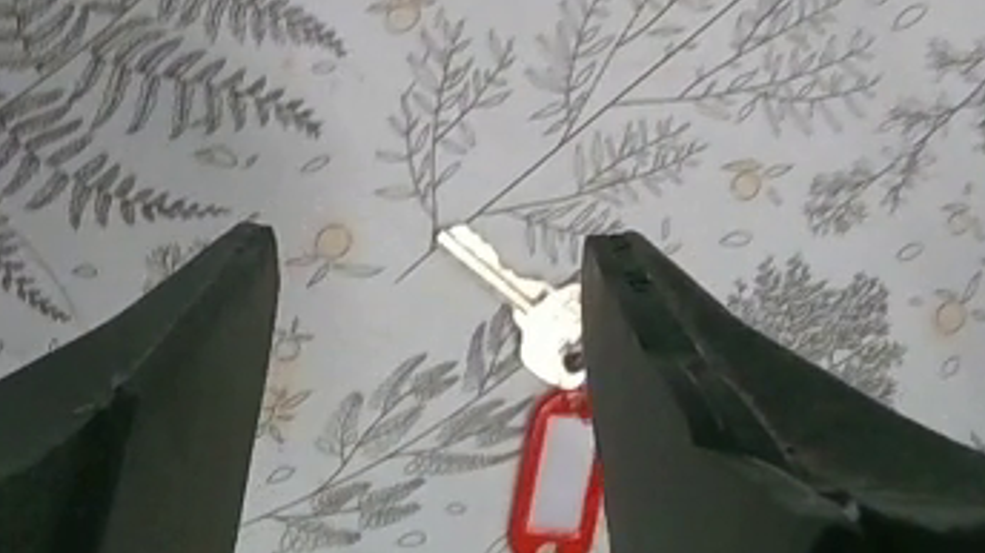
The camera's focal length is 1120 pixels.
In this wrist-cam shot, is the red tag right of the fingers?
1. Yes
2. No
1
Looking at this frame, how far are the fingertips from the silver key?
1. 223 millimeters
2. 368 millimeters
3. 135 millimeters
3
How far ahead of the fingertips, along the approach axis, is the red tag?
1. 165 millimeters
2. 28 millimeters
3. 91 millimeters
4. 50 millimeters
2
